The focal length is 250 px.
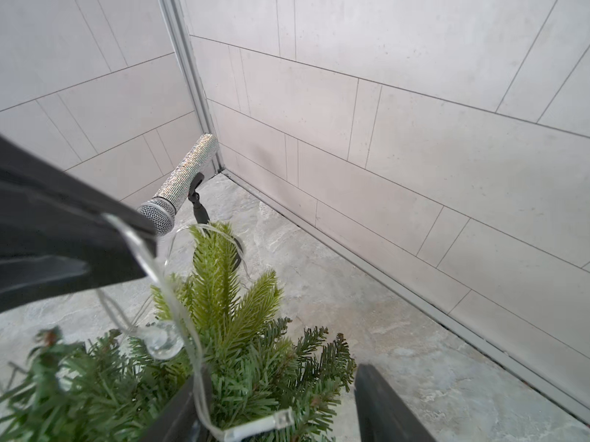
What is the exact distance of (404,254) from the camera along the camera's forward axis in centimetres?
49.4

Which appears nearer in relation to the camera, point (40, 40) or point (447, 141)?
point (447, 141)

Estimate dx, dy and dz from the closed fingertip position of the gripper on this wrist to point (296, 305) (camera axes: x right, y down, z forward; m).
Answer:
(0.005, 0.107, 0.408)

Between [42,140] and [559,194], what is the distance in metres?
0.850

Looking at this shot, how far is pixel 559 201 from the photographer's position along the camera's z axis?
291mm

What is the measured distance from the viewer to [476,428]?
365mm

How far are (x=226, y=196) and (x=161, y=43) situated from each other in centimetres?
36.4

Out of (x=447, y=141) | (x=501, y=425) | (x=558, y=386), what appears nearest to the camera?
(x=447, y=141)

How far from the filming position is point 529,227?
0.324 metres

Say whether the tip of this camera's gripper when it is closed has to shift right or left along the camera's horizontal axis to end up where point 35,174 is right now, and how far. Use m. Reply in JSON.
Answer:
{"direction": "left", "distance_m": 0.051}

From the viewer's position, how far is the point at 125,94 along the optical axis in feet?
1.859

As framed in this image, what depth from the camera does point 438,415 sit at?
0.376 meters

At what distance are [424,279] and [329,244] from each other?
20.6 centimetres

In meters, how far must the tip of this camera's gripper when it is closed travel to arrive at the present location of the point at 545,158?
0.348

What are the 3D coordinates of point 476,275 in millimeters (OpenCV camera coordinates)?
(291, 83, 410)

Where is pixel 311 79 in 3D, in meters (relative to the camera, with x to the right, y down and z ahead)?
(0.026, -0.218, 0.426)

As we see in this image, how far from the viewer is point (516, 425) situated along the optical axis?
0.366 m

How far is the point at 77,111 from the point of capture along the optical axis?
517 millimetres

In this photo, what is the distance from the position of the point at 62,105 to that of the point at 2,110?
0.088m

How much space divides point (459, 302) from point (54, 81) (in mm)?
864

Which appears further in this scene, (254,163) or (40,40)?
(254,163)

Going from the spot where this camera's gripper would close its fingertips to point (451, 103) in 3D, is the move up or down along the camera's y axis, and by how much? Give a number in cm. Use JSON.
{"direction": "up", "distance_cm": 18.4}

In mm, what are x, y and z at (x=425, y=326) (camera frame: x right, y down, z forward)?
(240, 184, 463)

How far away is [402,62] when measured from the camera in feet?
1.056

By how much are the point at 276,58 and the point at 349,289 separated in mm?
434

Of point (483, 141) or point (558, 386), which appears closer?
point (483, 141)

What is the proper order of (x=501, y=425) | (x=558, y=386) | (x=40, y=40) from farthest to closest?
(x=40, y=40), (x=558, y=386), (x=501, y=425)
